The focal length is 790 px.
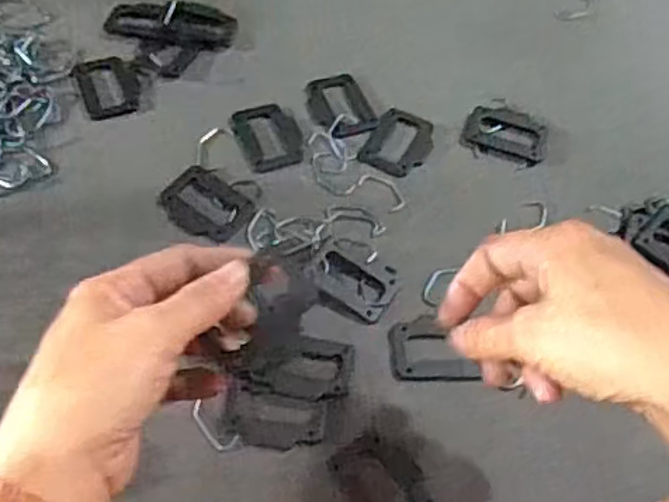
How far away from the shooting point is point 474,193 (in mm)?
494

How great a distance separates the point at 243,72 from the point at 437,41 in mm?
144

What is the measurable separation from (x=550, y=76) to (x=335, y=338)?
0.27 metres

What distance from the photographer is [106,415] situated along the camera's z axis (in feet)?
0.89

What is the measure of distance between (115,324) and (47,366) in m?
0.03

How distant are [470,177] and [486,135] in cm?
3.9

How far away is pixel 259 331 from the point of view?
0.41m

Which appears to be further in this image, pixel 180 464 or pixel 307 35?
pixel 307 35

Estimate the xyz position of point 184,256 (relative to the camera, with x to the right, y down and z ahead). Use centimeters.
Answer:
(-6.4, 0.2, 33.4)

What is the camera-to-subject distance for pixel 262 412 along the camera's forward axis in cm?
39.2

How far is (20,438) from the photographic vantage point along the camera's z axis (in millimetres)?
258

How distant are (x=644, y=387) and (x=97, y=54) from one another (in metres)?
0.43

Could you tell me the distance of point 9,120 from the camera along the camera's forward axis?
496 mm

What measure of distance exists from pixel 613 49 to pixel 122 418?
45.8 cm

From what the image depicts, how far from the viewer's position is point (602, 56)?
0.57 meters

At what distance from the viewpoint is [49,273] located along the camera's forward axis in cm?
43.1

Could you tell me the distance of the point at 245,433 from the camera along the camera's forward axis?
0.39 m

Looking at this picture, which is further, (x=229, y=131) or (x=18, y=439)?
(x=229, y=131)

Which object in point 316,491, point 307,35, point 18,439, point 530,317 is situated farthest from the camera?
point 307,35

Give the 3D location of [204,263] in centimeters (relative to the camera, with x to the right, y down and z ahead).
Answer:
(-5.6, 0.5, 33.7)

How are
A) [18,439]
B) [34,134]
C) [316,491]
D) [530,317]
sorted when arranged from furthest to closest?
1. [34,134]
2. [316,491]
3. [530,317]
4. [18,439]

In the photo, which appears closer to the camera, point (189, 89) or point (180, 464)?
point (180, 464)

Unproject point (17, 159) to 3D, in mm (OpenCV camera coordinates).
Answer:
(-194, -56, 482)
